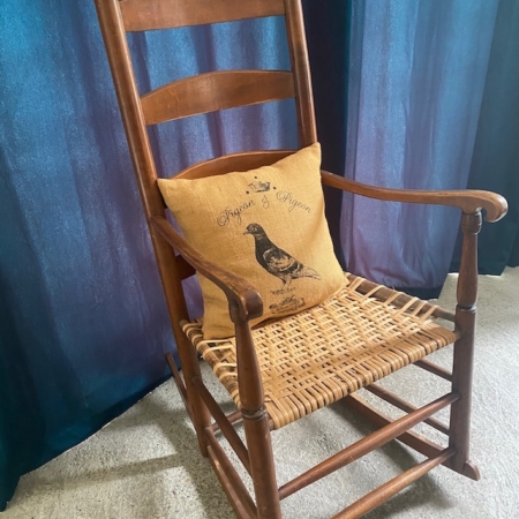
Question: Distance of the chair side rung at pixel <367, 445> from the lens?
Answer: about 154 centimeters

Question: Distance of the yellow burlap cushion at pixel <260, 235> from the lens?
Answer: about 162 centimeters

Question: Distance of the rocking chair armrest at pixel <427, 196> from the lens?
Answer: about 158 centimeters

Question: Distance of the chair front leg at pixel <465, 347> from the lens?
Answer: about 160 centimeters

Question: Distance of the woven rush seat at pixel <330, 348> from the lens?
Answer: about 156 centimeters

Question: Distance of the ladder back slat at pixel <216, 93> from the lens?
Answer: about 171 centimeters

